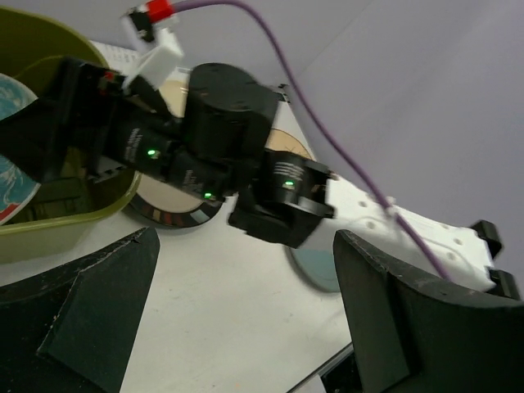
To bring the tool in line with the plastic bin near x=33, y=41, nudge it left.
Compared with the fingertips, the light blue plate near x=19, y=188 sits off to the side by 261 millimetres to the left.
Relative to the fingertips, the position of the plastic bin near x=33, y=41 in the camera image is higher.
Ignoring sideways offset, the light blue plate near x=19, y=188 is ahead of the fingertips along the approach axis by 152 millimetres.
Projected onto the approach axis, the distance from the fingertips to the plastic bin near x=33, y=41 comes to 323 millimetres.
